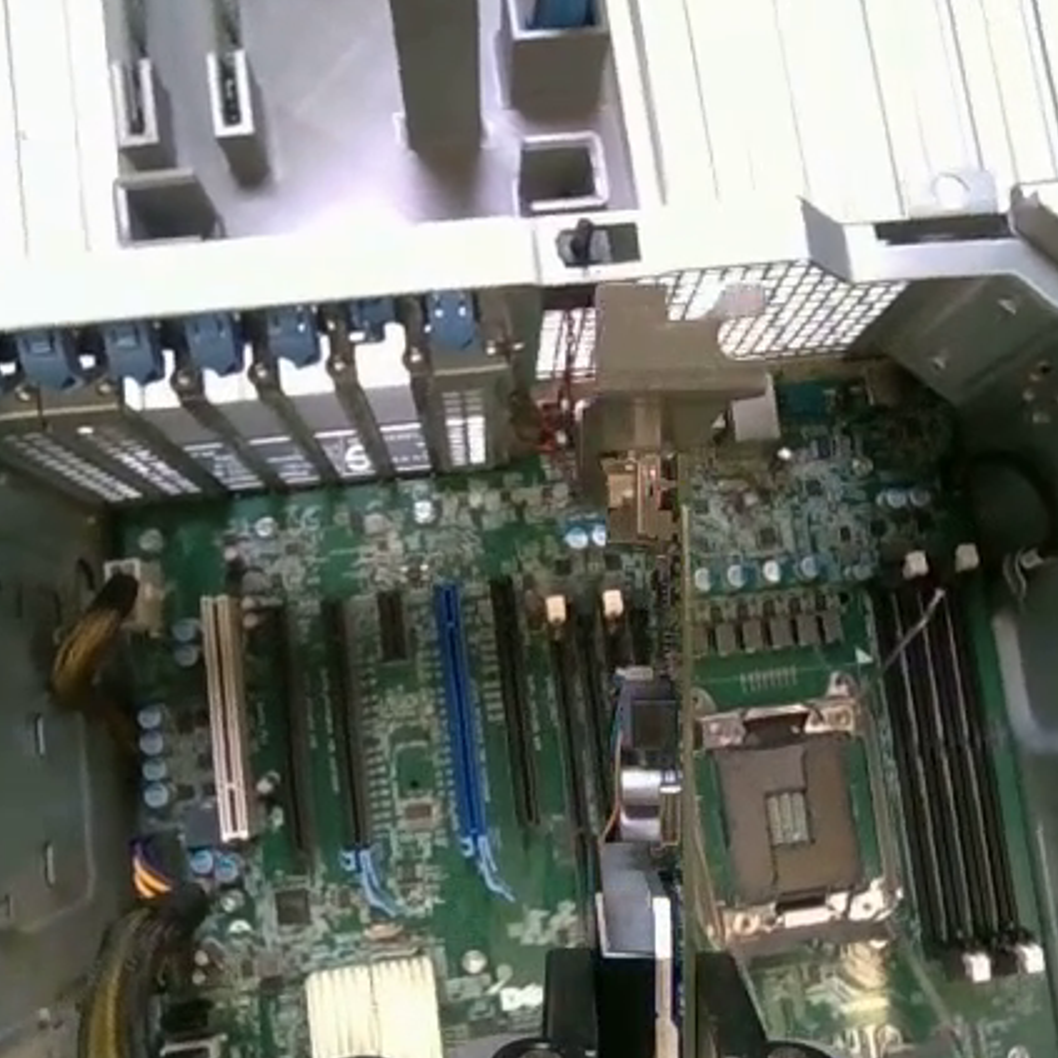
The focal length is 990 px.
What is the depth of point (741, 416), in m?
0.353
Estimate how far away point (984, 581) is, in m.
0.378
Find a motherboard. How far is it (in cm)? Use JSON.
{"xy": [378, 676], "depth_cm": 36.2}
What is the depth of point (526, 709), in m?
0.358
